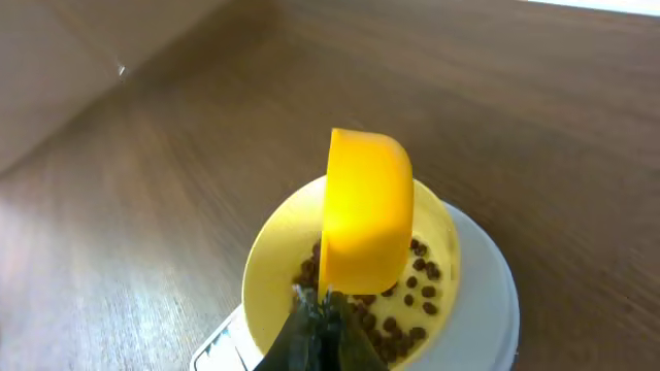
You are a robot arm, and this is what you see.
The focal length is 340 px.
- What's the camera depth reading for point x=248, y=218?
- 13.5 inches.
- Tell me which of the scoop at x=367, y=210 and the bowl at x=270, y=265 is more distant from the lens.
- The bowl.
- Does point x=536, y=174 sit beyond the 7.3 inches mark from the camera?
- Yes.
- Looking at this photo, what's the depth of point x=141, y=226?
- 16.1 inches.
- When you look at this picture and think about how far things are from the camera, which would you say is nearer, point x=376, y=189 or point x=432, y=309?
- Point x=376, y=189.
